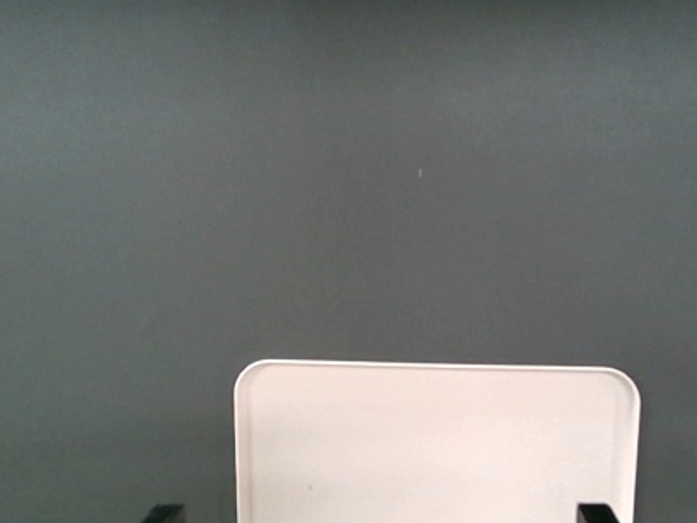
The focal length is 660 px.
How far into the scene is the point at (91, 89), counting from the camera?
0.630m

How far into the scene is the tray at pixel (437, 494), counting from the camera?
0.612m

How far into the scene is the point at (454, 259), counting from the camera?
0.596m

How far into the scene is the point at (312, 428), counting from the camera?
0.625m

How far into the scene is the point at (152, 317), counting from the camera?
0.638m

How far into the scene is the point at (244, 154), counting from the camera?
0.615m

